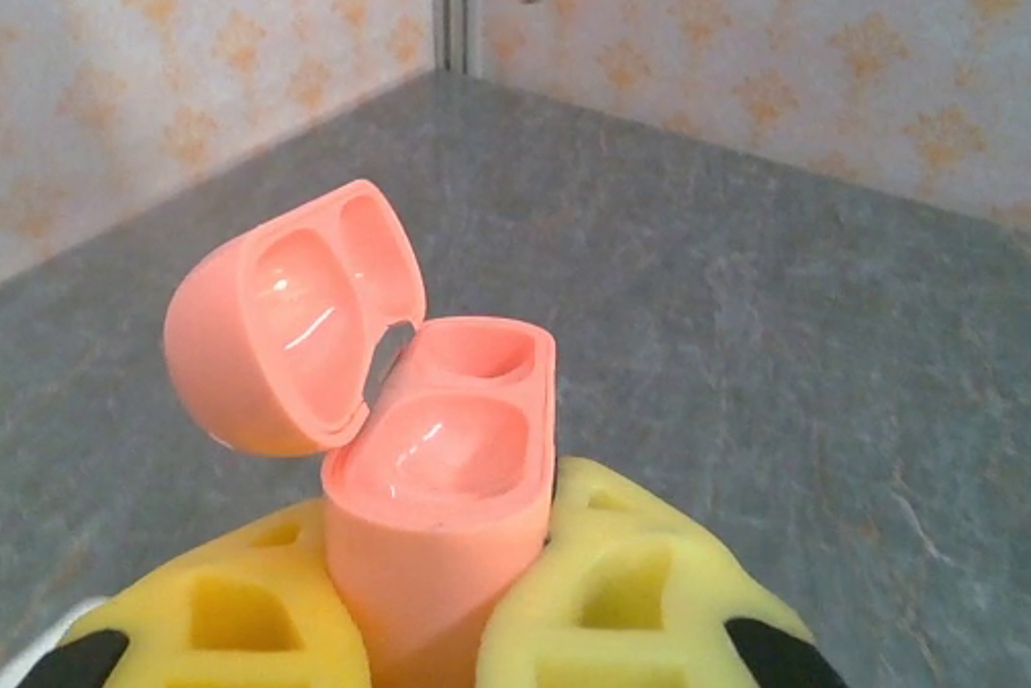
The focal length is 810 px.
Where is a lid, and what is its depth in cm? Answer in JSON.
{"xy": [258, 362], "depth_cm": 6.2}
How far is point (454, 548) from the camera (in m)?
0.063
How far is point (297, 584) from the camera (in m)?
0.068
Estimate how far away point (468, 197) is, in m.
0.652
